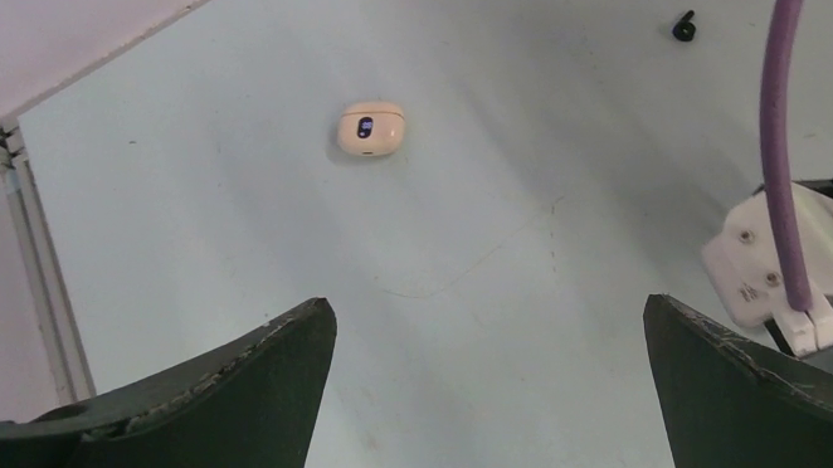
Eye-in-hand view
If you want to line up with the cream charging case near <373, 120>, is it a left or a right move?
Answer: left
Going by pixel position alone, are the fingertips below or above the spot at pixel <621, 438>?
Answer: above
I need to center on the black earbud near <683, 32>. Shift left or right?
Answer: right
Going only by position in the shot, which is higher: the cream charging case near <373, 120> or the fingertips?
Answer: the cream charging case near <373, 120>
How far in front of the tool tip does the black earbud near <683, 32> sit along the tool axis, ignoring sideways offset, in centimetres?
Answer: 32 cm
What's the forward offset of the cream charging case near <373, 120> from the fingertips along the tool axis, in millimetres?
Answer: 267 mm
